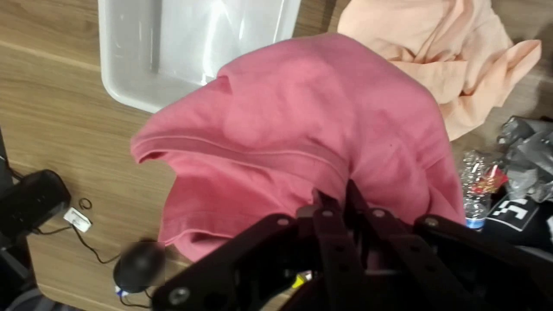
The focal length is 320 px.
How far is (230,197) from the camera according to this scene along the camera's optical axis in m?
0.156

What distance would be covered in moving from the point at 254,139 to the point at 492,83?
1.467ft

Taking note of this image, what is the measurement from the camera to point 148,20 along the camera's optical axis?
51.9 cm

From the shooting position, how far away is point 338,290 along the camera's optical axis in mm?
78

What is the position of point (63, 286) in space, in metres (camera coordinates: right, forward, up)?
(-0.660, 0.977, -0.396)

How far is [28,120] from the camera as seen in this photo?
26.96 inches

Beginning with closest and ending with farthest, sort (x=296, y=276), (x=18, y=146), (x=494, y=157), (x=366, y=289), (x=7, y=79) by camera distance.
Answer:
(x=366, y=289) < (x=296, y=276) < (x=494, y=157) < (x=7, y=79) < (x=18, y=146)

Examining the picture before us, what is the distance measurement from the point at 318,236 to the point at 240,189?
6.0cm

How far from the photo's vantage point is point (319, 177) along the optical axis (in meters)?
0.144

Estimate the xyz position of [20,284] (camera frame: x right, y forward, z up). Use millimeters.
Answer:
(-1758, 2169, -864)

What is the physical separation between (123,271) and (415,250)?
777 mm

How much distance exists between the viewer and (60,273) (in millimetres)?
946

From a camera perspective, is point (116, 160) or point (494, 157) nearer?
point (494, 157)

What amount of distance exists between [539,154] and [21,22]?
0.900 metres

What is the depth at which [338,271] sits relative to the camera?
88mm

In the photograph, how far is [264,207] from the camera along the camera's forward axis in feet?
0.501

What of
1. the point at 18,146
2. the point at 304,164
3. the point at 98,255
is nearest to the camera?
the point at 304,164

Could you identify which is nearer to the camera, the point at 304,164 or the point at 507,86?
the point at 304,164

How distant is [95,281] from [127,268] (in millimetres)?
305

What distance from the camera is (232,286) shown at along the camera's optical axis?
91mm

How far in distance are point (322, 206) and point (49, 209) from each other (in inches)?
31.65

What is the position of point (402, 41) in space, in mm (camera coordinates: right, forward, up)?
(173, 439, 161)

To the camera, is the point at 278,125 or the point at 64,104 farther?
the point at 64,104
